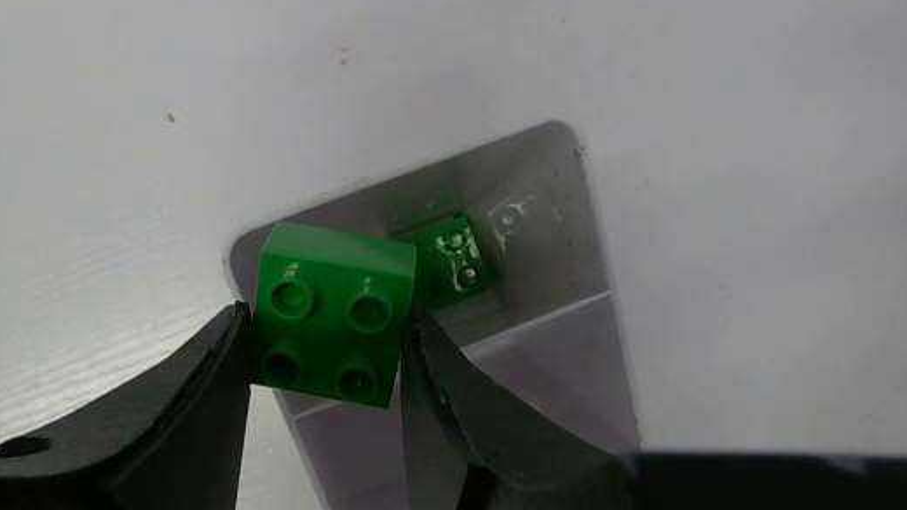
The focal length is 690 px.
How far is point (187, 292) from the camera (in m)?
0.293
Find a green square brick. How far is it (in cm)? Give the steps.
Pixel: (334, 292)
Endpoints: (315, 393), (343, 233)
Size in the image = √((343 − 315)² + (393 − 233)²) = 162 px
True size ≈ 3.4 cm
Distance = focal length × true size ÷ size in the image = 690 × 3.4 ÷ 162 = 14.5 cm
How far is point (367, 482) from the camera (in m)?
0.192
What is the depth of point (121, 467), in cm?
6.6
